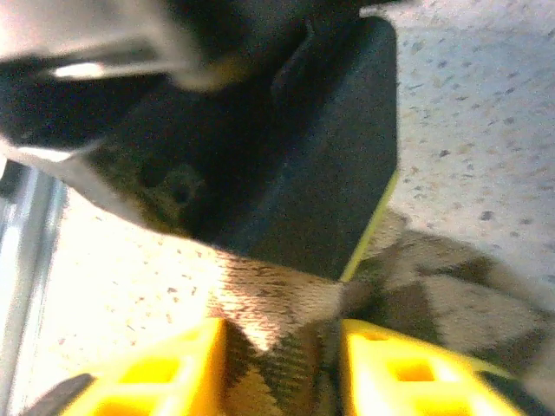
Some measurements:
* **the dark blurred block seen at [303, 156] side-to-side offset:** 3 mm right
